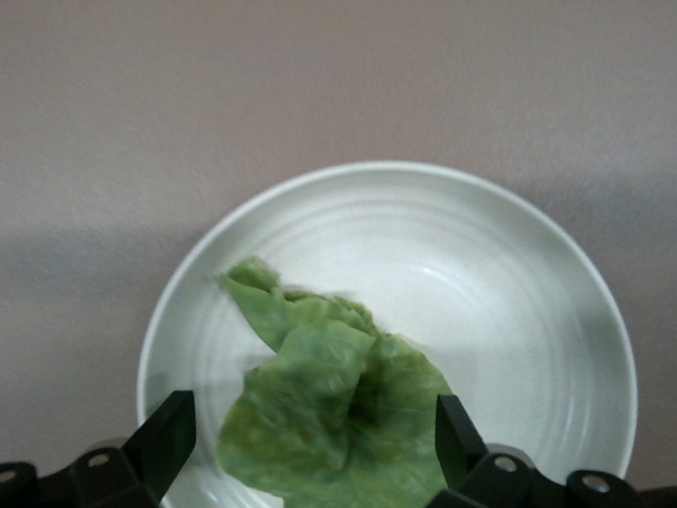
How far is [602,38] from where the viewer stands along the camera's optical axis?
0.559 ft

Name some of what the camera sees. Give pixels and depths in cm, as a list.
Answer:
- wrinkled green lettuce (329, 409): 17.0 cm
- plate (528, 297): 17.3 cm

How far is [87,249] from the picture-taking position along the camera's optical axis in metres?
0.186

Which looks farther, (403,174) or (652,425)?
(652,425)

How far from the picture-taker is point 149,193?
0.182m

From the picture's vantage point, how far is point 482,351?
18.1cm

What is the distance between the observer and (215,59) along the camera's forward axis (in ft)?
0.576

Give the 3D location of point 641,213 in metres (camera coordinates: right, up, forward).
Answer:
(0.131, 0.020, 0.177)

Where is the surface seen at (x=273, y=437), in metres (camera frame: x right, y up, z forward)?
(-0.029, -0.077, 0.174)

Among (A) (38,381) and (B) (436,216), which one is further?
(A) (38,381)

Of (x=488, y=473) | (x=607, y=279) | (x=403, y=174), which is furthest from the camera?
(x=607, y=279)

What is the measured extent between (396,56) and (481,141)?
51mm

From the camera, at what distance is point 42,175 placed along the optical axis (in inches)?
7.19

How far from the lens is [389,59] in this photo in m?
0.174

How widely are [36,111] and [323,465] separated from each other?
0.199 meters

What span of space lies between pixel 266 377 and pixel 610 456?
0.148 m

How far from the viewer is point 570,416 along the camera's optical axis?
17.6 cm
